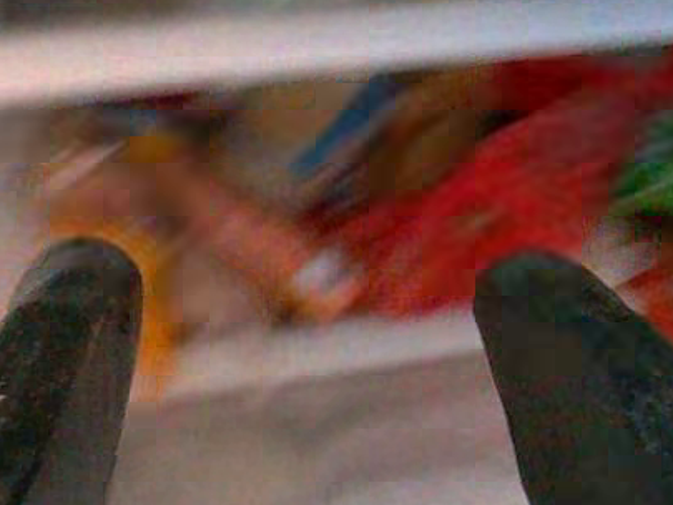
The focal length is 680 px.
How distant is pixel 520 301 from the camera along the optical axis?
9.3 centimetres

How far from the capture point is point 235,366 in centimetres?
42.0

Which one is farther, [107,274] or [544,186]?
[544,186]

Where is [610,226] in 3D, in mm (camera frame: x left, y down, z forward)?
(-164, -15, 425)

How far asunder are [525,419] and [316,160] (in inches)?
13.14

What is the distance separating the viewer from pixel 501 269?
0.333 feet

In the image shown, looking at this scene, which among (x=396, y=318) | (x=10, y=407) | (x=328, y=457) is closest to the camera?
(x=10, y=407)

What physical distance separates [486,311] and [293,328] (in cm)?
33.0

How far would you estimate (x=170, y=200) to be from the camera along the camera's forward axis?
39.1 cm

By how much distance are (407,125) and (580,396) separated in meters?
0.356

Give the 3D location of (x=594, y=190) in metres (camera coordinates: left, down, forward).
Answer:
(-0.152, -0.037, 0.419)

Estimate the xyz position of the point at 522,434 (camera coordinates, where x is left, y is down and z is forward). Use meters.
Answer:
(-0.025, 0.024, 0.093)

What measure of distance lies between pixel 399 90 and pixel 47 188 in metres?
0.206

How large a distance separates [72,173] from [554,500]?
31.9 centimetres

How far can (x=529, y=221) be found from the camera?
42.0 cm

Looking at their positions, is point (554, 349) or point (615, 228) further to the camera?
point (615, 228)

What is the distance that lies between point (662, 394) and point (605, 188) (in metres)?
0.376

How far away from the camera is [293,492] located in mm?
588

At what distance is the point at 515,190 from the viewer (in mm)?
422

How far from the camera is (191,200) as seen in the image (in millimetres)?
399

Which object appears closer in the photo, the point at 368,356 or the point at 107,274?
the point at 107,274

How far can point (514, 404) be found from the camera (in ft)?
0.316

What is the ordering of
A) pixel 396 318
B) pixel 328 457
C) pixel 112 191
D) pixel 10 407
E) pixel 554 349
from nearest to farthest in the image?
pixel 10 407 < pixel 554 349 < pixel 112 191 < pixel 396 318 < pixel 328 457
